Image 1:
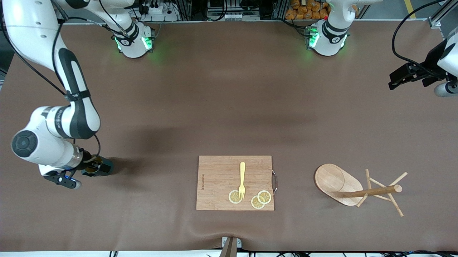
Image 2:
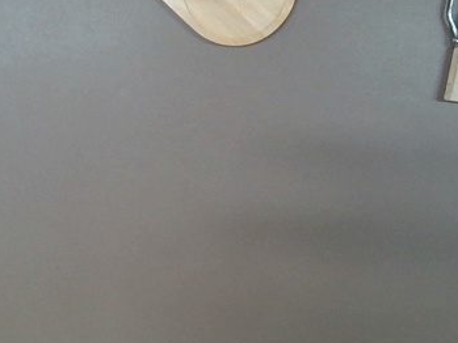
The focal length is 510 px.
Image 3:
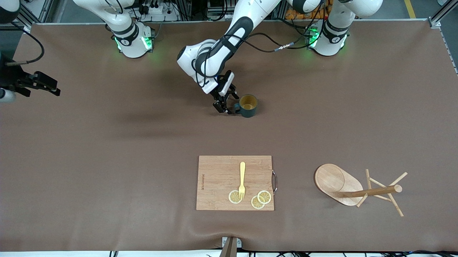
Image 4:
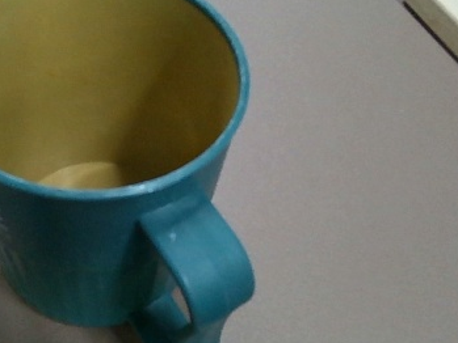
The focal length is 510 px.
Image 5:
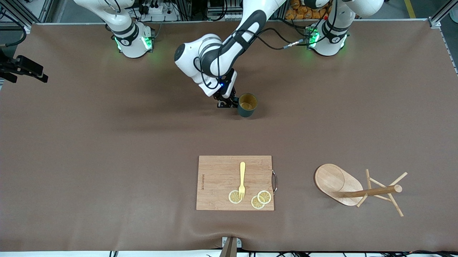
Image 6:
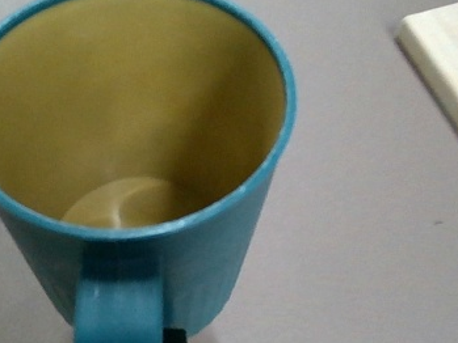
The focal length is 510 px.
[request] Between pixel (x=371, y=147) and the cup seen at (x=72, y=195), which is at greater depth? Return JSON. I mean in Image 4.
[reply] {"estimate": "pixel (x=371, y=147)"}
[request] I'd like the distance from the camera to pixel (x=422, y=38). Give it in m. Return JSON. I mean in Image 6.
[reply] {"estimate_m": 0.332}
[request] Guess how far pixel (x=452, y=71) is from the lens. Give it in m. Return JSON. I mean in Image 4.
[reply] {"estimate_m": 0.306}
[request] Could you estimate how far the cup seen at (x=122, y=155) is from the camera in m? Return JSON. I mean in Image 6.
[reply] {"estimate_m": 0.177}
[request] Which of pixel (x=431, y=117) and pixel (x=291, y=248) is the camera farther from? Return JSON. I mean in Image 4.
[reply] {"estimate": "pixel (x=431, y=117)"}
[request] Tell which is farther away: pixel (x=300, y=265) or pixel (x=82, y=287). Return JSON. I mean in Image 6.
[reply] {"estimate": "pixel (x=300, y=265)"}
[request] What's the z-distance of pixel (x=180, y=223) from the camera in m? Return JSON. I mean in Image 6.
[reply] {"estimate_m": 0.097}
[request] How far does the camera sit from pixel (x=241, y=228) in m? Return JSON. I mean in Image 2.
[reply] {"estimate_m": 0.643}
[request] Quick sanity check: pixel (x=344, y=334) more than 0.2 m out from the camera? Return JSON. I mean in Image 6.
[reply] {"estimate": true}
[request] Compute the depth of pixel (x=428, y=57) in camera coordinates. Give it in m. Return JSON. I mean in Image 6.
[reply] {"estimate_m": 0.329}
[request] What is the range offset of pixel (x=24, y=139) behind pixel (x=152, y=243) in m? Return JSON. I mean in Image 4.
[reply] {"estimate_m": 0.066}
